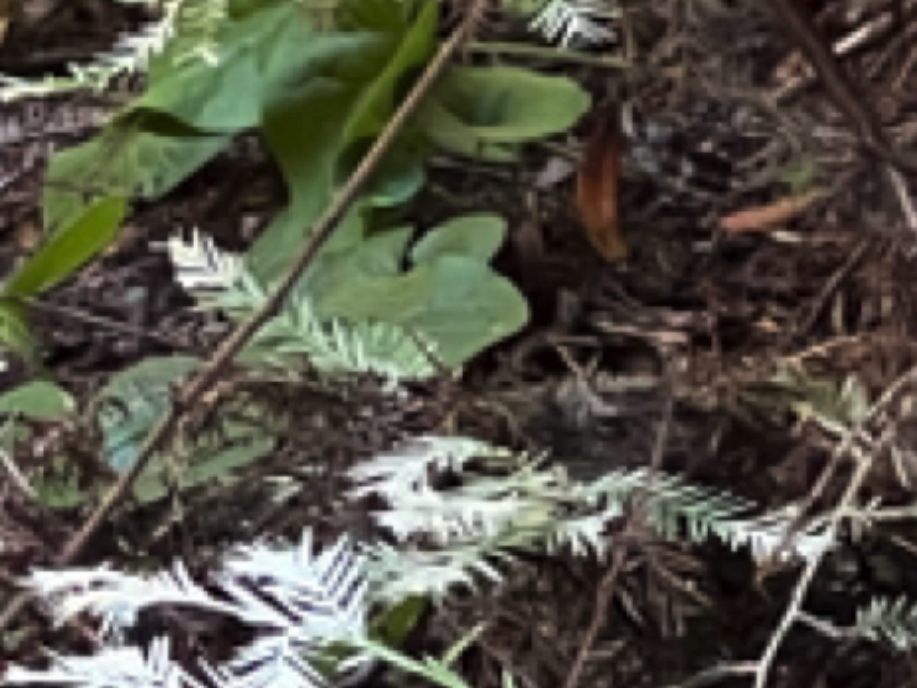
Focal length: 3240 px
Operator: How far does the white conifer sprig at (530, 513) lie from the point of view of this shot in millimeters? Return JSON.
Robot: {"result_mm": 961}
